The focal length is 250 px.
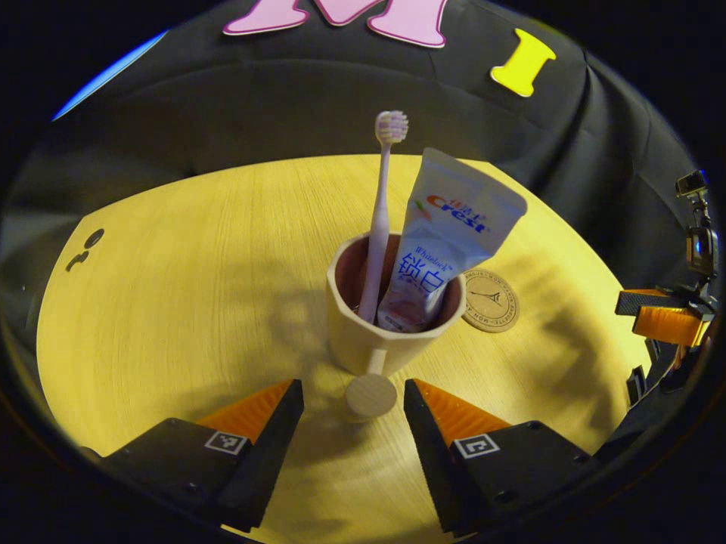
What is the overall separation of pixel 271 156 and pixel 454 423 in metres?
0.506

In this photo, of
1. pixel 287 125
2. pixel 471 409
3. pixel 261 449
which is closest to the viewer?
pixel 261 449

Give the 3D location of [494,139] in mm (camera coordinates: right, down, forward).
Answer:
(344, -396, 474)

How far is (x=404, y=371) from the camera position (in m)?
0.195

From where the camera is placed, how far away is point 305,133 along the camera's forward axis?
374 mm

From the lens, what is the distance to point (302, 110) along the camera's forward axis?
1.069 ft

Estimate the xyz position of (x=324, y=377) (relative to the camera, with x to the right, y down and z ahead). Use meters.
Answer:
(-0.033, 0.101, 0.185)

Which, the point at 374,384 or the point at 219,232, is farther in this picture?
the point at 219,232

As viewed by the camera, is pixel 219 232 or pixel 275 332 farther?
pixel 219 232

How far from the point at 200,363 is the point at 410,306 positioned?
0.194 m

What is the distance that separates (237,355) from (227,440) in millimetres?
142

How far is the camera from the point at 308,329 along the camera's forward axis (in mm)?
213

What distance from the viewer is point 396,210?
0.348 metres

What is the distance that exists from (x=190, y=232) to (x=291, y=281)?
0.183 meters

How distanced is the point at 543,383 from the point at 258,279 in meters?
0.348

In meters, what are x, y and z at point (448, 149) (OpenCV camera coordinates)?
(0.211, -0.341, 0.498)

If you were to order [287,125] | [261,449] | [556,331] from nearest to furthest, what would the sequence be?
[261,449]
[556,331]
[287,125]

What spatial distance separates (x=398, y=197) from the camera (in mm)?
374

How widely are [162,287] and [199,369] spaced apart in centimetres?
12.7

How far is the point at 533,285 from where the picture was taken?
0.284 m

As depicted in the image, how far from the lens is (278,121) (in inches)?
13.00

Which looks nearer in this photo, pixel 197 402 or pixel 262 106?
pixel 197 402

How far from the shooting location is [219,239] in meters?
0.270
